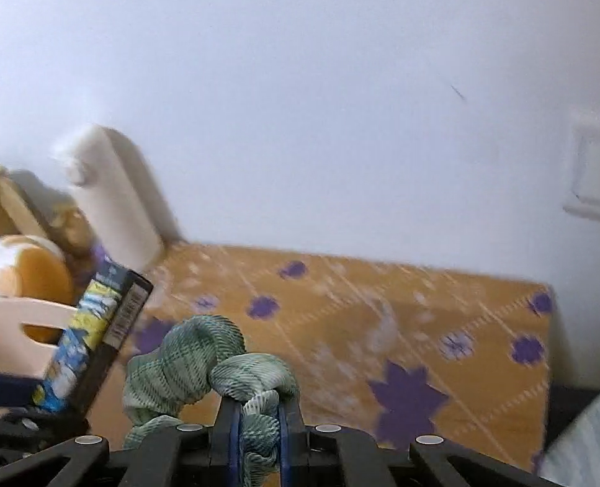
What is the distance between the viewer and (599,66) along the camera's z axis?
236 millimetres

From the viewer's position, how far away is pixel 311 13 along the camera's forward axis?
30.8 centimetres

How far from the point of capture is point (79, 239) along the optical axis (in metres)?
0.487

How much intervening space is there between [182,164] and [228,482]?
1.369ft

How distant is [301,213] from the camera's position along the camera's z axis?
17.84 inches

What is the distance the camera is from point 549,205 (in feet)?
1.055

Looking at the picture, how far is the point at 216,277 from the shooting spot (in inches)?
18.05

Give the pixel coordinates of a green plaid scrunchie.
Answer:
(199, 363)

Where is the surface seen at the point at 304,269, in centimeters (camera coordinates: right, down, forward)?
(0.4, 2.5, 44.0)

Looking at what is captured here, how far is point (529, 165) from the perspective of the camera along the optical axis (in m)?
0.311

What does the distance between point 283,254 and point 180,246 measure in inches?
5.03

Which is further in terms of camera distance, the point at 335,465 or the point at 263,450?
the point at 263,450

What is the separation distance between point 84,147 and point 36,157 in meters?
0.207

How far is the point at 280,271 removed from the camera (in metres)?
0.446

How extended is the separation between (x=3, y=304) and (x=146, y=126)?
8.94 inches

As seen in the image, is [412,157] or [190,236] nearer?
[412,157]

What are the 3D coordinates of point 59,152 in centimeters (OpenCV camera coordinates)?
(-23.1, -9.6, 39.9)

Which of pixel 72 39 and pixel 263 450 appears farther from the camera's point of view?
pixel 72 39
